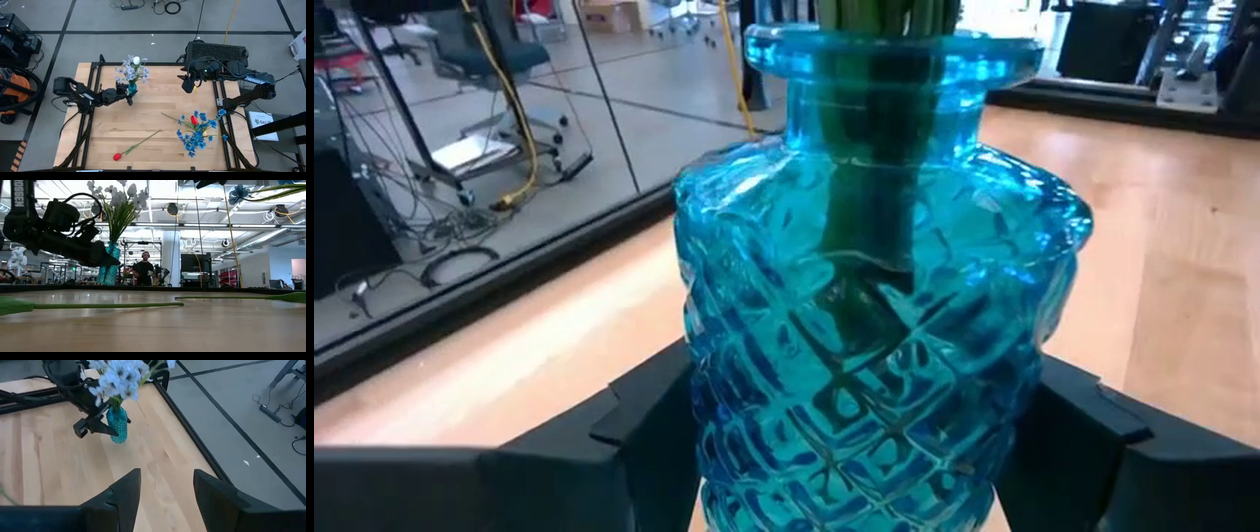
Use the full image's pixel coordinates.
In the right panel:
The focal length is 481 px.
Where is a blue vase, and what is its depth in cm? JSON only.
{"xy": [869, 296], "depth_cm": 6.1}
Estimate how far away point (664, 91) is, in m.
3.220
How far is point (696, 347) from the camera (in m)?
0.075
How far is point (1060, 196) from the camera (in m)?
0.068
